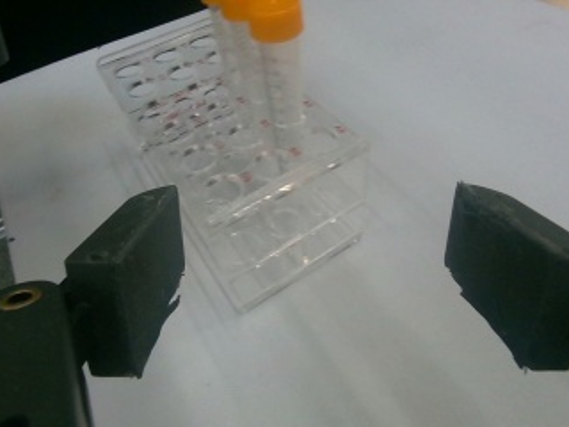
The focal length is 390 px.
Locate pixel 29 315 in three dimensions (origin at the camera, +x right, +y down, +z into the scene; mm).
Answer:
(-40, 16, 61)

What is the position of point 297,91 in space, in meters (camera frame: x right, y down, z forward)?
(0.006, -0.054, 0.170)

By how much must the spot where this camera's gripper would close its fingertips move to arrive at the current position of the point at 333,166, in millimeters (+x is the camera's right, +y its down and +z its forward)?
(11, -26, 48)

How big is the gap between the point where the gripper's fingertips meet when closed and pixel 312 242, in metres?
0.107

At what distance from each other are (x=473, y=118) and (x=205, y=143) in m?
0.199

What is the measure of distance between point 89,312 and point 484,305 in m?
0.080

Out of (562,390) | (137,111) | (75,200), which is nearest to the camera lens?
(562,390)

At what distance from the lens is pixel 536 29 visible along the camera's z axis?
340 mm

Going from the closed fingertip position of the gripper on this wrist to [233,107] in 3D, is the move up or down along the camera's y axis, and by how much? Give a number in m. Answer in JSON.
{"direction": "up", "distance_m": 0.059}

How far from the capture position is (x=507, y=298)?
78mm

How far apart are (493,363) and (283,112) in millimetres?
146

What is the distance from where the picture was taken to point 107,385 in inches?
7.17

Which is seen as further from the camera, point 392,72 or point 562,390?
point 392,72

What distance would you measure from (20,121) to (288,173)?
282mm

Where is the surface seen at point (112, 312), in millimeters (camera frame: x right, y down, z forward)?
(-30, 17, 68)

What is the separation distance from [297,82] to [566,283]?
5.07 inches

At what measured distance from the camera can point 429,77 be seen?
30.9 cm

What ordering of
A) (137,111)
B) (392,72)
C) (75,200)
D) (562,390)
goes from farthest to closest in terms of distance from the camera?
1. (392,72)
2. (75,200)
3. (137,111)
4. (562,390)

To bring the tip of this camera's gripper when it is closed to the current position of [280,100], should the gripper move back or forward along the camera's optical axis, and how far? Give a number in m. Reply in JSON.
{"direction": "forward", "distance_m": 0.058}

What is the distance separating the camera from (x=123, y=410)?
174mm

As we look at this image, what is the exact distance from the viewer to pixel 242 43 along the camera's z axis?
0.167 m

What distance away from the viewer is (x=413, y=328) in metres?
0.185

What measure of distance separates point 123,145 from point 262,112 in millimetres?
155

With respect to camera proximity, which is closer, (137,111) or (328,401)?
(328,401)

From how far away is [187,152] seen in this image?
0.178 m

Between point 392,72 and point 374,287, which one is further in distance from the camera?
point 392,72

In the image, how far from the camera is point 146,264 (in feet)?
0.257
